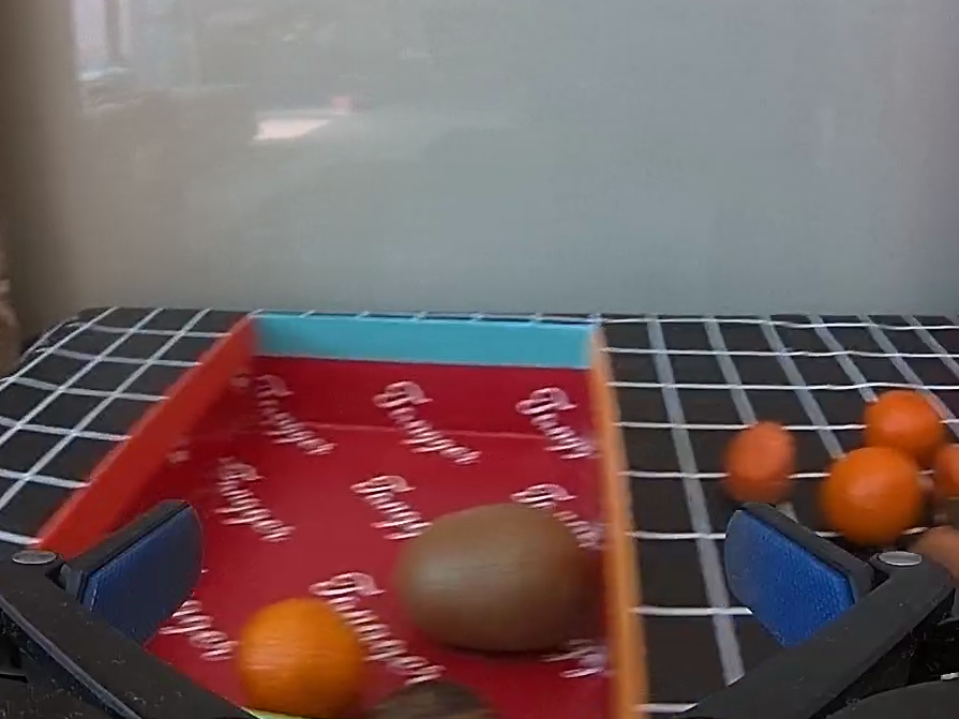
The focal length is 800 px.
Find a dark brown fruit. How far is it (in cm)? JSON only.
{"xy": [499, 579], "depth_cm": 23.0}
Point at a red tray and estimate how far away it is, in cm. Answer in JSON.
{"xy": [315, 438], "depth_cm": 38.0}
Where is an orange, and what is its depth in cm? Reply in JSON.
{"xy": [297, 656], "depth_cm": 20.0}
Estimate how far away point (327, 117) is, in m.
0.556
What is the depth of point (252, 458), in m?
0.364
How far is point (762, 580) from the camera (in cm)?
11.9
